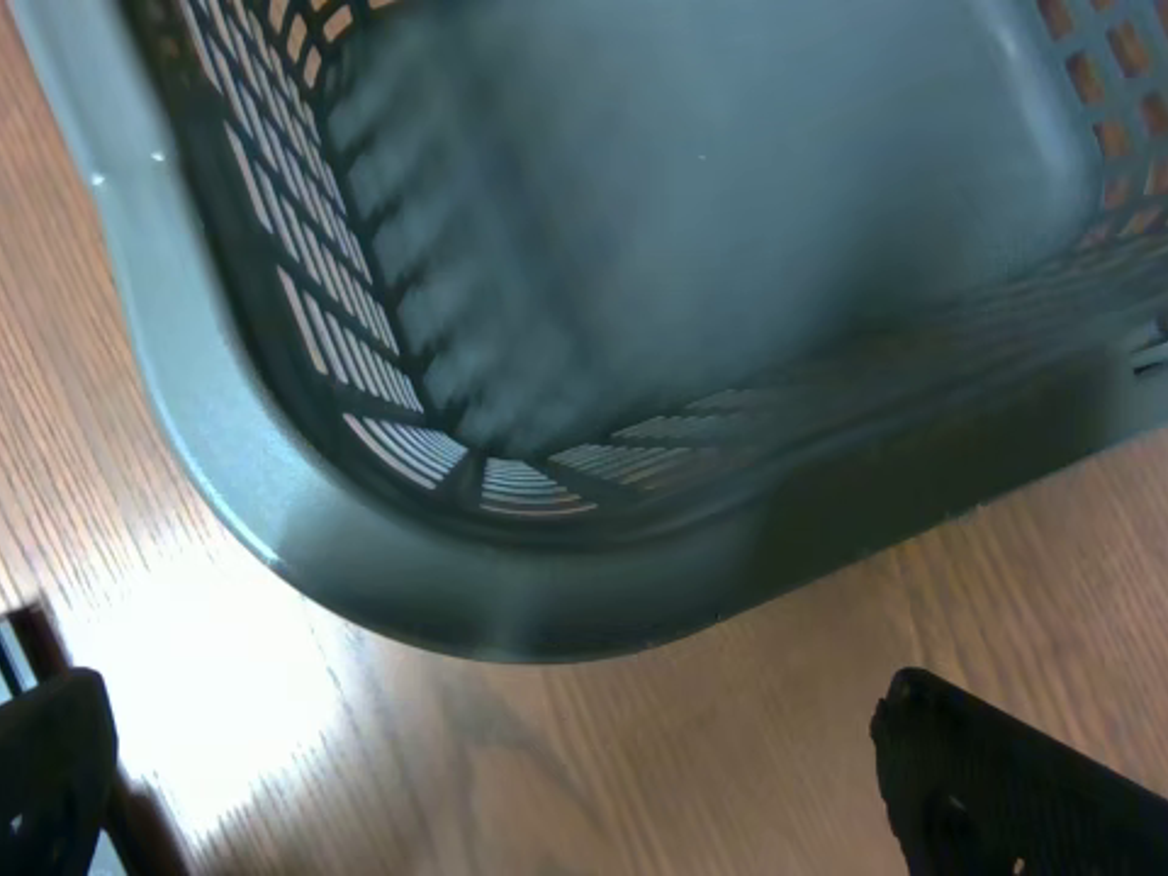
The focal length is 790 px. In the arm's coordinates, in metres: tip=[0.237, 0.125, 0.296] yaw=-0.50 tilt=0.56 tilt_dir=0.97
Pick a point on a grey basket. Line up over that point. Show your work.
Grey basket: pixel (436, 560)
Where the gripper would land: (465, 658)
Error right in the picture: about -0.006 m
Error up in the picture: about 0.016 m
Picture right, in the arm's axes = (cos(yaw), sin(yaw)) = (cos(-0.50), sin(-0.50)) = (0.878, -0.479)
Picture up, in the arm's axes = (-sin(yaw), cos(yaw)) = (0.479, 0.878)
Move = error right * picture right + error up * picture up = -0.006 * (0.878, -0.479) + 0.016 * (0.479, 0.878) = (0.002, 0.017) m
Goal = tip + move = (0.237, 0.125) + (0.002, 0.017) = (0.239, 0.142) m
Distance to move = sqrt(0.002^2 + 0.017^2) = 0.017 m
Lined up before the move (within 0.02 m)? 0.017 < 0.02, so yes
